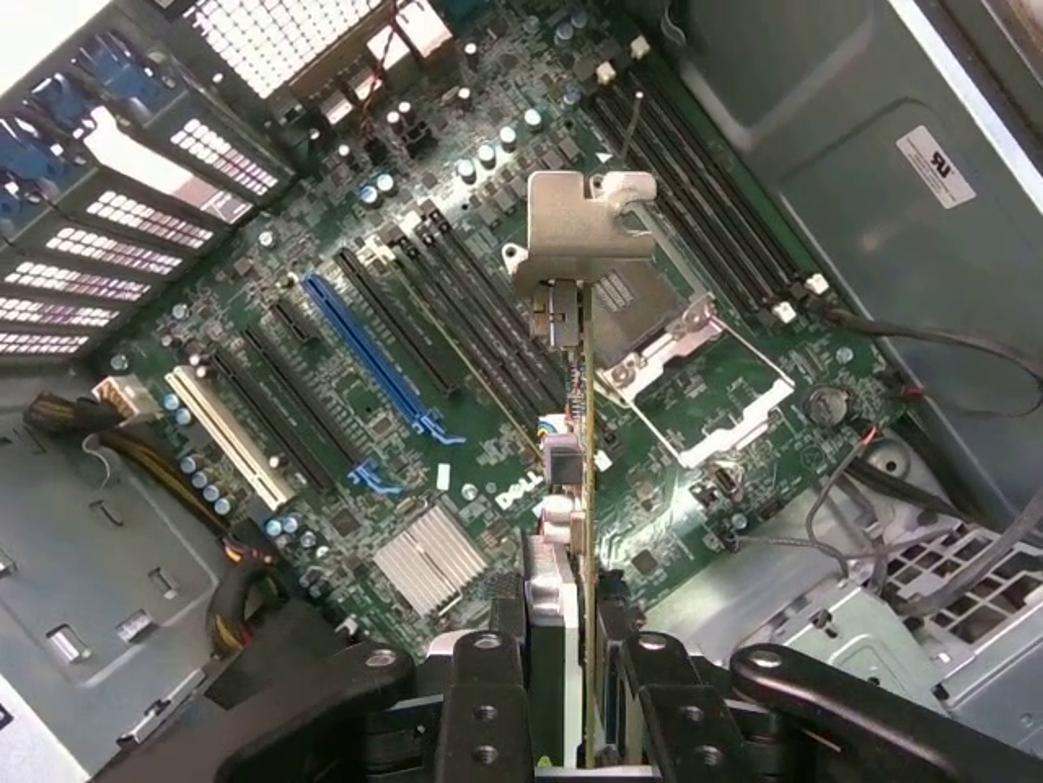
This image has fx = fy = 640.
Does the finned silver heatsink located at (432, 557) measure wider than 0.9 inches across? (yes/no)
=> yes
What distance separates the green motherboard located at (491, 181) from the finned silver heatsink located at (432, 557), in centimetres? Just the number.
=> 19.1
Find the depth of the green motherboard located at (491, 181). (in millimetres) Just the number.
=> 321
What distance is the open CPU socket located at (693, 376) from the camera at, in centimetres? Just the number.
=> 32.8
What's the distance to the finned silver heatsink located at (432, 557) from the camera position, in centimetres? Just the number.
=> 32.4
